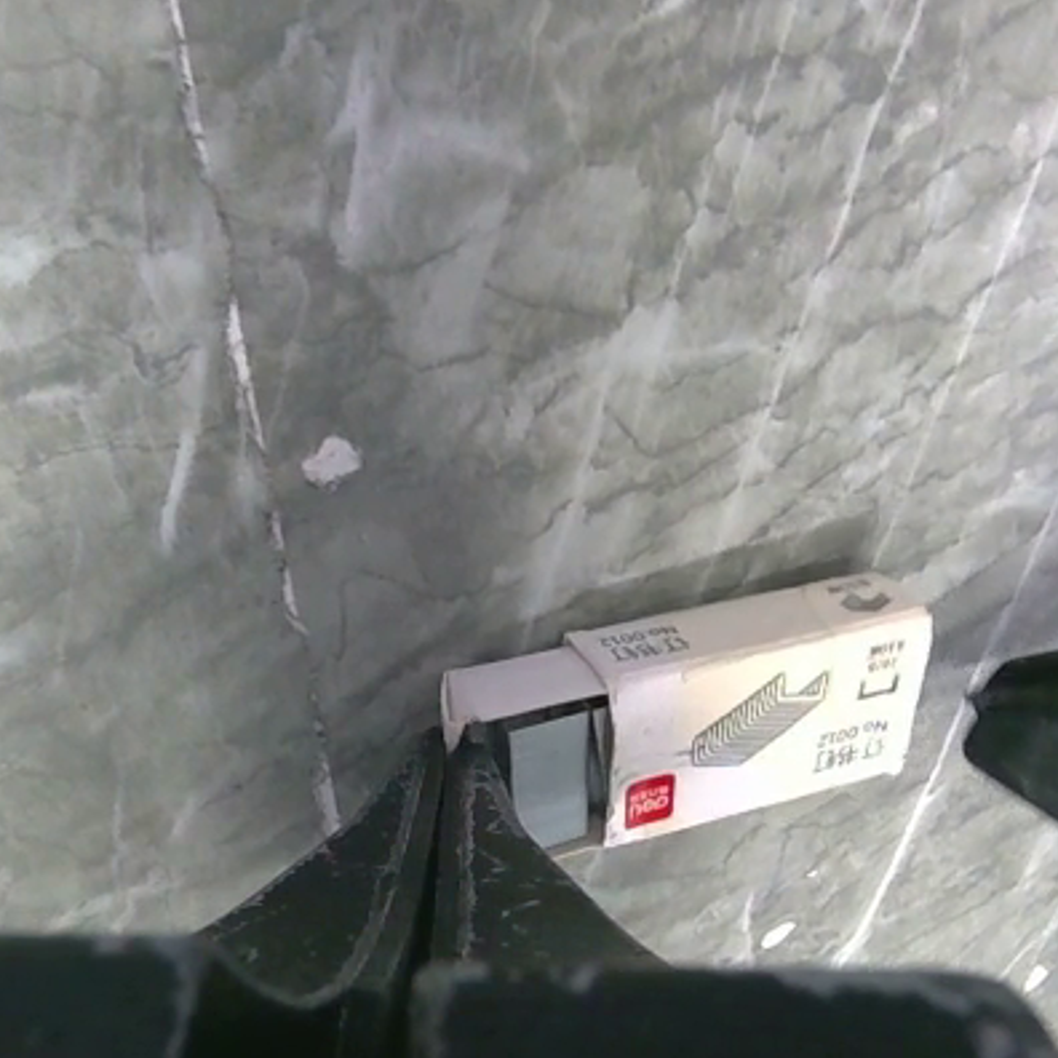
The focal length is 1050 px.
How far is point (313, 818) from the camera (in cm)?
15.3
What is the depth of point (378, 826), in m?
0.107
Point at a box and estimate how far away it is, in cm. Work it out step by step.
Position in the image: (730, 709)
Edge pixels: (674, 614), (715, 819)
Size in pixels = sqrt((715 - 674)**2 + (819 - 614)**2) = 209 px
Physical size ~ 3.3 cm
Distance = focal length * physical size / size in pixels = 1050 * 3.3 / 209 = 16.6 cm
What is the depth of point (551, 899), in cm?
8.8
